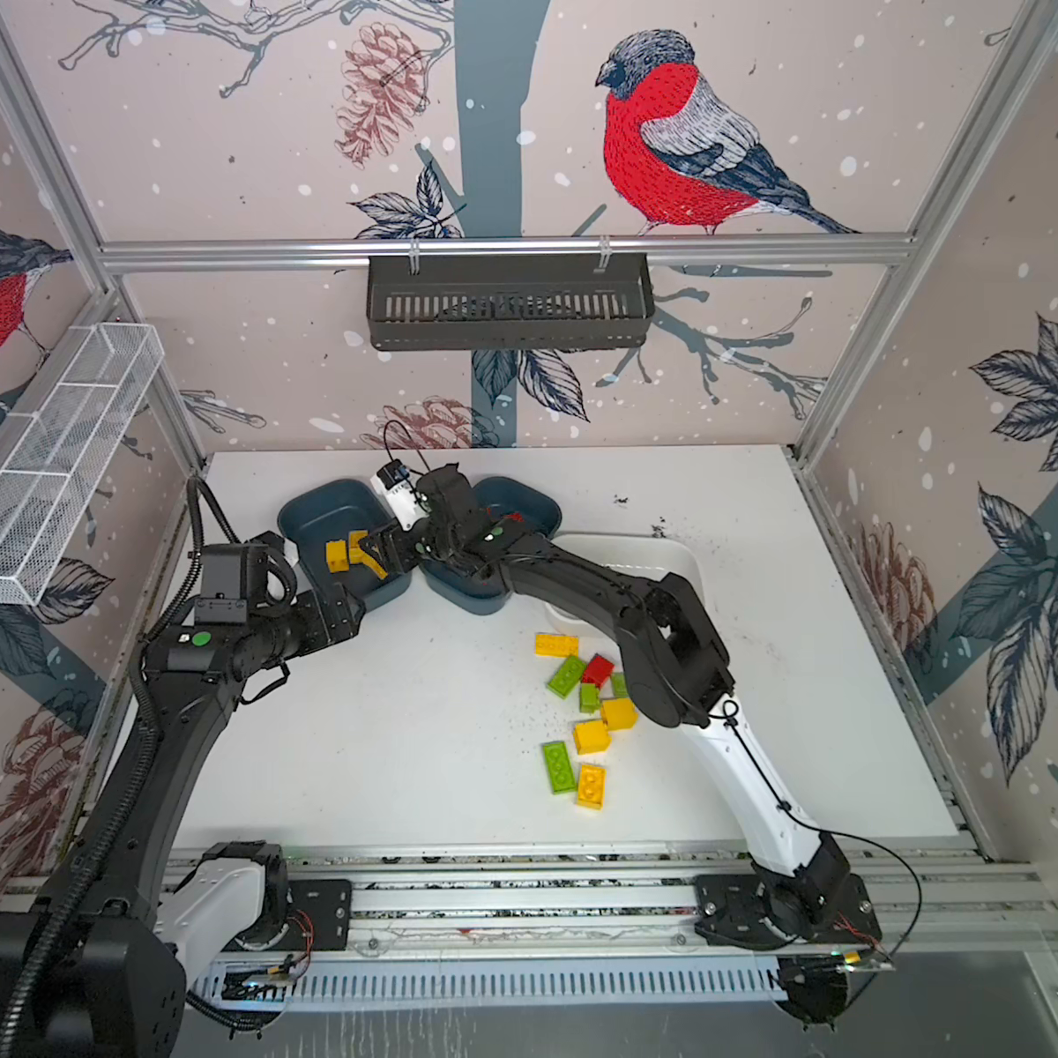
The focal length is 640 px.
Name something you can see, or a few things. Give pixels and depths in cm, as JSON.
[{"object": "white mesh wire shelf", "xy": [49, 459], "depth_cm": 81.0}, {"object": "black hanging wire basket", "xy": [414, 302], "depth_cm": 97.4}]
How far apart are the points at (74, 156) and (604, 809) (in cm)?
112.1
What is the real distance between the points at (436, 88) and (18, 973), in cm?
96.8
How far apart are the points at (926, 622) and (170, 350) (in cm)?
127.3
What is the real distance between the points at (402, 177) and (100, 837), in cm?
85.9
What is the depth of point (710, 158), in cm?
90.0
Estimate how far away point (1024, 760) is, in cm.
78.2
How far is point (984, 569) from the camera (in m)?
0.83
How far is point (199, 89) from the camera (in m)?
0.83
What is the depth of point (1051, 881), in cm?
76.8
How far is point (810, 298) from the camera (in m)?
1.05
